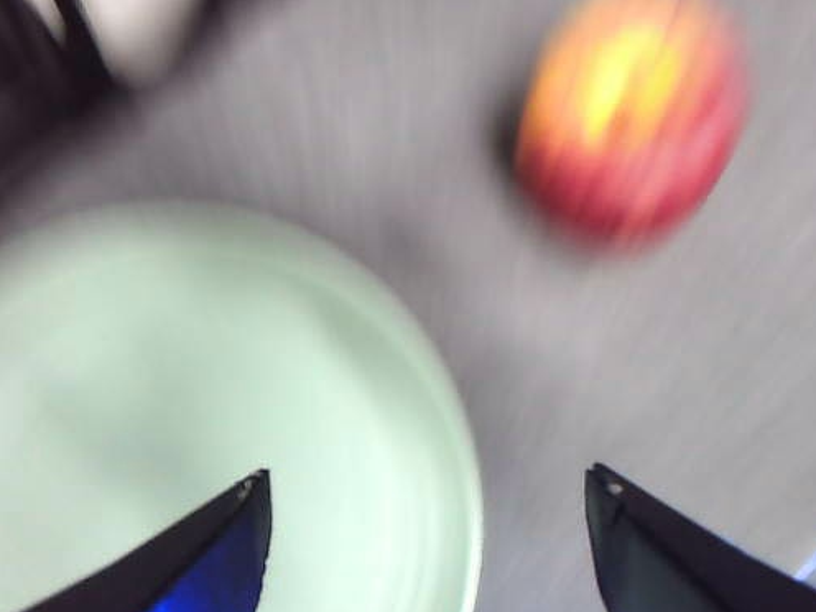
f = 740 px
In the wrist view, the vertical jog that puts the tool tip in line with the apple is 6.0 cm up.
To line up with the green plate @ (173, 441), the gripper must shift left.
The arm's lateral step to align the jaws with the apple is 6.0 cm to the right.
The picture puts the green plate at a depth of 25.9 cm.
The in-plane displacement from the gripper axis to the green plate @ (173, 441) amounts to 8.9 cm to the left and 5.1 cm down.
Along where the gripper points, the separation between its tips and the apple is 12.0 cm.
